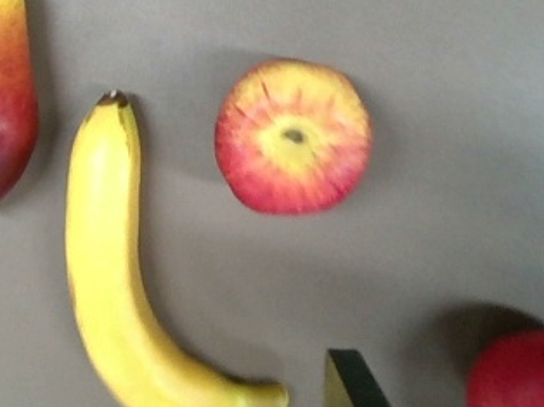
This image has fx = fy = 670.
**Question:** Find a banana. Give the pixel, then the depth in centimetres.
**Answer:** x=127, y=279, 33.7 centimetres

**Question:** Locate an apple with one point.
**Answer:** x=293, y=137

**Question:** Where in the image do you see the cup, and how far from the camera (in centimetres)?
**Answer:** I'd need a view that shows the cup, and this one doesn't.

